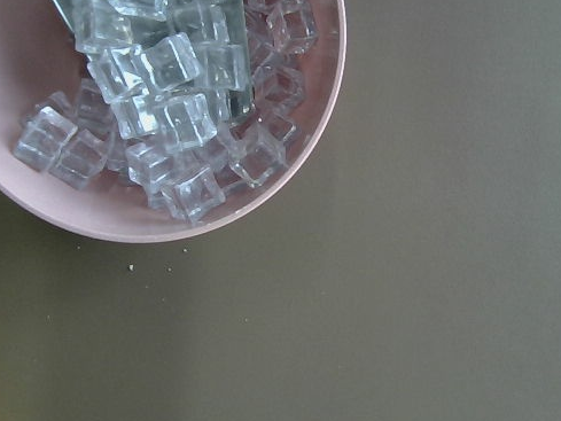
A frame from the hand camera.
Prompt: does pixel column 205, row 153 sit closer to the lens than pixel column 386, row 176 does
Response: Yes

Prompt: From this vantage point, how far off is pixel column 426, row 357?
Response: 36.1 centimeters

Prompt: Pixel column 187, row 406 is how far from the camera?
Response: 36.7 centimeters

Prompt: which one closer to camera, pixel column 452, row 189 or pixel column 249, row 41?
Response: Pixel column 249, row 41

